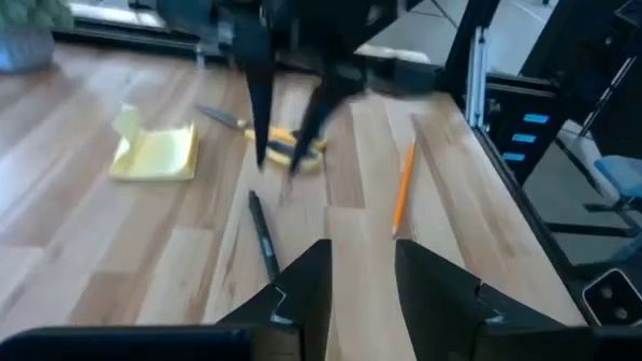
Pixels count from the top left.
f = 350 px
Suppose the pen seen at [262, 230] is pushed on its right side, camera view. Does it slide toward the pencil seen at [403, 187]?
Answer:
no
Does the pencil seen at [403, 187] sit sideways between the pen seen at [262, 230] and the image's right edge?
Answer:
yes
